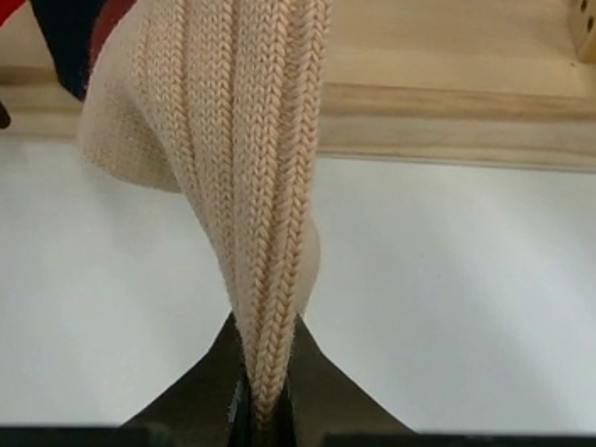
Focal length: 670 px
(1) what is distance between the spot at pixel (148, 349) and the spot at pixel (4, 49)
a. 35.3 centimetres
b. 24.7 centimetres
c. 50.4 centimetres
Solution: b
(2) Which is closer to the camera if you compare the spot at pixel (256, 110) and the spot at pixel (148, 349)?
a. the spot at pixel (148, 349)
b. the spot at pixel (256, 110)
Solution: b
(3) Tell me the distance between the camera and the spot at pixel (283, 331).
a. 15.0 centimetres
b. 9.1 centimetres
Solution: b
